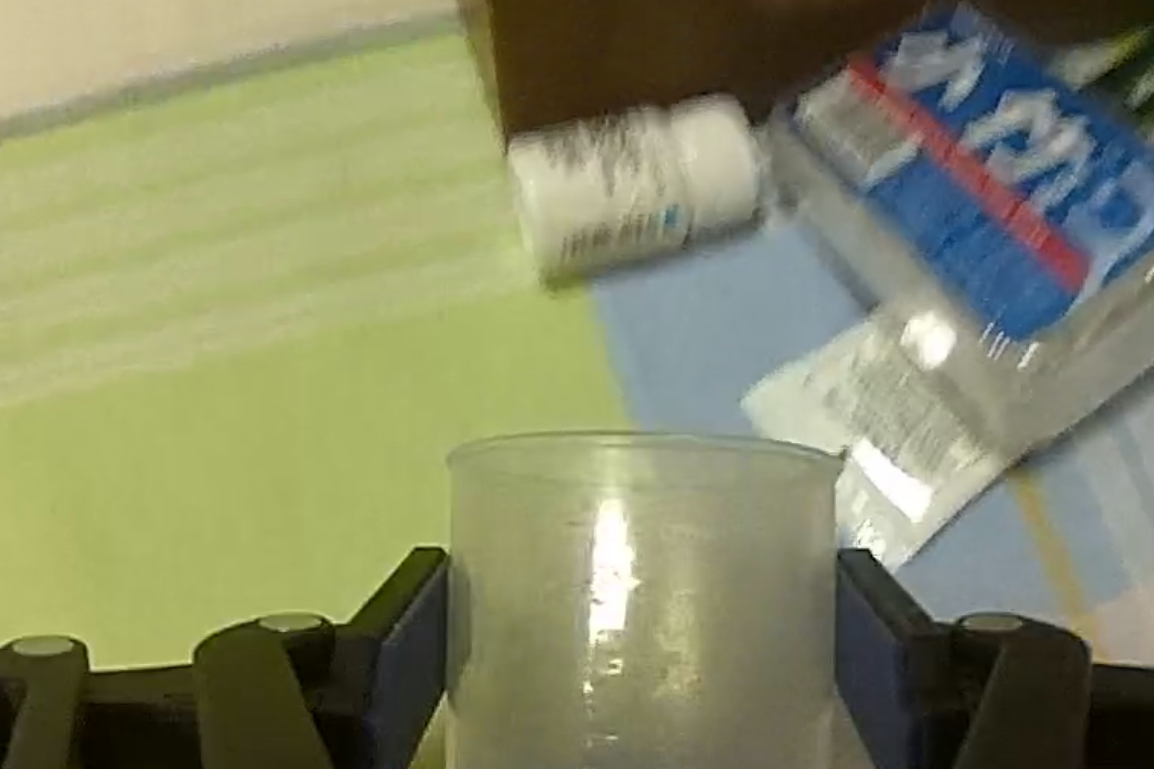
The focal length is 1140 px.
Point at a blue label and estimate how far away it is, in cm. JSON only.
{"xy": [1008, 210], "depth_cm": 19.6}
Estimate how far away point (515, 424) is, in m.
0.222
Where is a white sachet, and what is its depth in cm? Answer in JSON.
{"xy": [871, 424], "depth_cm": 21.9}
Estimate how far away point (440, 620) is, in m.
0.126
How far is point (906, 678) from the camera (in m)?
0.103
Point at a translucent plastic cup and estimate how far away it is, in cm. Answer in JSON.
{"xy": [635, 637], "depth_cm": 11.8}
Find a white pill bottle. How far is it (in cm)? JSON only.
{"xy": [635, 210], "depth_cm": 22.5}
